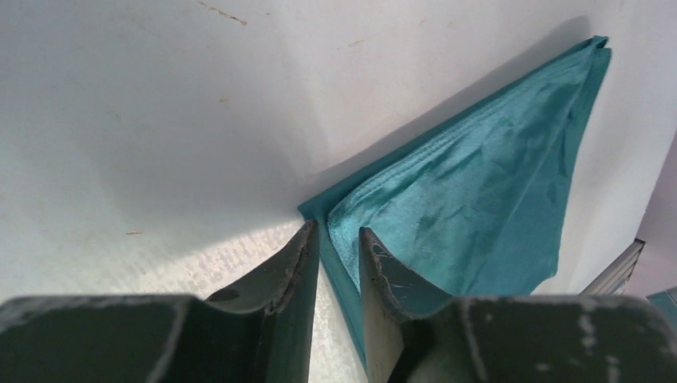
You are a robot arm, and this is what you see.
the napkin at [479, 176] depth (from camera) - 22 cm
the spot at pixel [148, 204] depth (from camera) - 12 cm
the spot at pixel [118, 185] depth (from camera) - 11 cm
